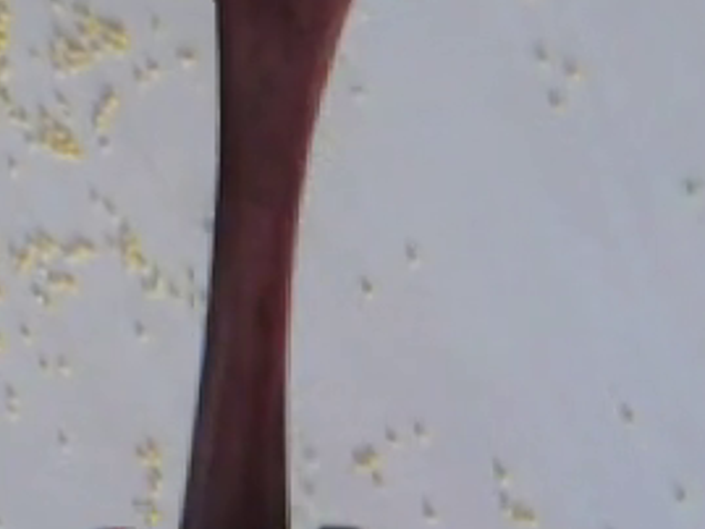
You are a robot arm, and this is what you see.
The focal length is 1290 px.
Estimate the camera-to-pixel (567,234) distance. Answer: About 8.2 inches.
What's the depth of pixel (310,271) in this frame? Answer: About 8.5 inches.
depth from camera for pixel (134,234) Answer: About 8.6 inches.
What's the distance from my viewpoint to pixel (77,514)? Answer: About 9.1 inches.
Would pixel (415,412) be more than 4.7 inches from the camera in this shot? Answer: Yes.
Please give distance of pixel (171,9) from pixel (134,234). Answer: About 1.5 inches.
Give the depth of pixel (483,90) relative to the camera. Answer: About 8.1 inches.
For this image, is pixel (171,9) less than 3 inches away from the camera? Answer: No.
